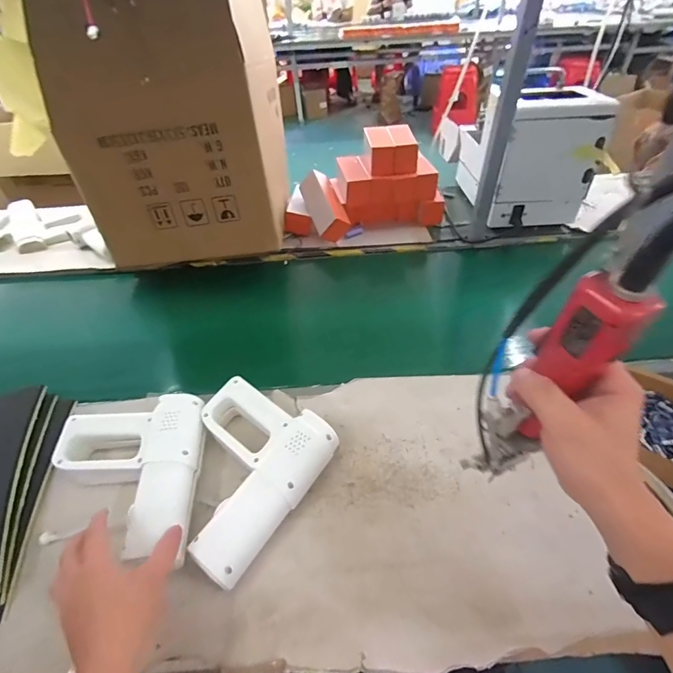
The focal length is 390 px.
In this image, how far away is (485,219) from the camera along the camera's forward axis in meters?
0.927

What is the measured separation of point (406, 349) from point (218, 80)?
65.4 cm

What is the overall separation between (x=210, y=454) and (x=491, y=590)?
383mm

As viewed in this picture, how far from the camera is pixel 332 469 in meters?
0.524

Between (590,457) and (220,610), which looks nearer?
(590,457)

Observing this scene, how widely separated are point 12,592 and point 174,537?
0.694ft

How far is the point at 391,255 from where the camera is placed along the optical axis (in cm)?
93.1

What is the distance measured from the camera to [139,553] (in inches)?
15.96

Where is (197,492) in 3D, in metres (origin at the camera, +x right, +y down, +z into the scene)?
(-0.180, 0.201, 0.500)

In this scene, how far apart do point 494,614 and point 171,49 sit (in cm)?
91.4

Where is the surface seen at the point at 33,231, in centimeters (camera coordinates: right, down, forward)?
(-81.8, -28.4, 104.2)

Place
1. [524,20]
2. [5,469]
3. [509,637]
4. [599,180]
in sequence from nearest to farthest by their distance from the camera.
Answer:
1. [509,637]
2. [5,469]
3. [524,20]
4. [599,180]

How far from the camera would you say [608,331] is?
0.727 ft

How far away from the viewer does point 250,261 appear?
923 millimetres

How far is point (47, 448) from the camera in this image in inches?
21.92

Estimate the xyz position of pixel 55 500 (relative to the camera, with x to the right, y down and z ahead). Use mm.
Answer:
(-370, 217, 509)

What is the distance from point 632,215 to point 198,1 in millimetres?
716

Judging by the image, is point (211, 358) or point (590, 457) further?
point (211, 358)

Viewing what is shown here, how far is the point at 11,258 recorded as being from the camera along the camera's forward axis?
989 mm

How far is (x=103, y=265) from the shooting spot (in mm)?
961

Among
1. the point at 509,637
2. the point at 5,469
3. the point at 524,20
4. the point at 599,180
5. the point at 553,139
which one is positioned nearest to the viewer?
the point at 509,637

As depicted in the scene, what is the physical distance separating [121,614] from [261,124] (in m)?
0.785
